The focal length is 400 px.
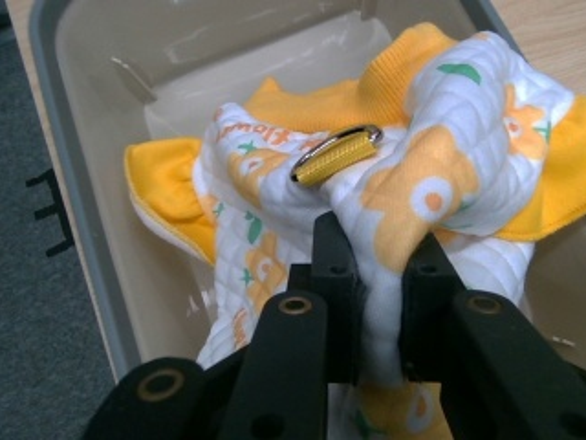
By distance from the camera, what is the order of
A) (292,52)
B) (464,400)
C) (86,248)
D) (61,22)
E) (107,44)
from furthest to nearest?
(292,52)
(107,44)
(61,22)
(86,248)
(464,400)

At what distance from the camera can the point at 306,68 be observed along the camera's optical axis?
0.872ft

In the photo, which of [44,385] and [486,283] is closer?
[486,283]

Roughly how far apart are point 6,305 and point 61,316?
0.128 m

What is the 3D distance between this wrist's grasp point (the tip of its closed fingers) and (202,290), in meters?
0.140

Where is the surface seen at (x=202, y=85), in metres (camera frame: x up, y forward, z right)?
(0.090, 0.270, -0.060)

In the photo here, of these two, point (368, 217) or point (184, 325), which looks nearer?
point (368, 217)

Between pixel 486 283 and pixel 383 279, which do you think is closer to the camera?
pixel 383 279

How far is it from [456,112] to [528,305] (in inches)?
6.42

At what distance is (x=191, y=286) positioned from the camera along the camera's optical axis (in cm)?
22.6

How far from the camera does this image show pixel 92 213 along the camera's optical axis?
0.166m

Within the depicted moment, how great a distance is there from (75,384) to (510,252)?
0.953 metres

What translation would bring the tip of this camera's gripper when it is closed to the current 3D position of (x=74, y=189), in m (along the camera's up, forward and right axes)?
(0.019, 0.052, -0.105)

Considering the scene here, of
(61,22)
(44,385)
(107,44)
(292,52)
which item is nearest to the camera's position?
(61,22)

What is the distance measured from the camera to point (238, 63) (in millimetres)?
271

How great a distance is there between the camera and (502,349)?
2.27 inches

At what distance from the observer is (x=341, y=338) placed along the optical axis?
80 millimetres

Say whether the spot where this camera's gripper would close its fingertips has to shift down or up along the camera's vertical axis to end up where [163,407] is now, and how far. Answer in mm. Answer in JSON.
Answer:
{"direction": "down", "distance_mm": 17}

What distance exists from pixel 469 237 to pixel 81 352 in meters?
0.936

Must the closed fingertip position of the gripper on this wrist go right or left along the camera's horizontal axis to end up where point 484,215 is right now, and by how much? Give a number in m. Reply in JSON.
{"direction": "right", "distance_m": 0.030}

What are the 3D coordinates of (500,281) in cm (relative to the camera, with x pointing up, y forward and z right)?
(-1.7, 10.6, 5.8)

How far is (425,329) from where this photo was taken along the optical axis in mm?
78

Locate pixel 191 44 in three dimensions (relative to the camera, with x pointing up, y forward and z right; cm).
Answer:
(10.9, 25.2, -6.3)

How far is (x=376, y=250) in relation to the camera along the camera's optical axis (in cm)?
8.3

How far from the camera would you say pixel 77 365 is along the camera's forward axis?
0.857m

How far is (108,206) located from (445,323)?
0.154 m

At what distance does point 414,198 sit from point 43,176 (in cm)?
105.6
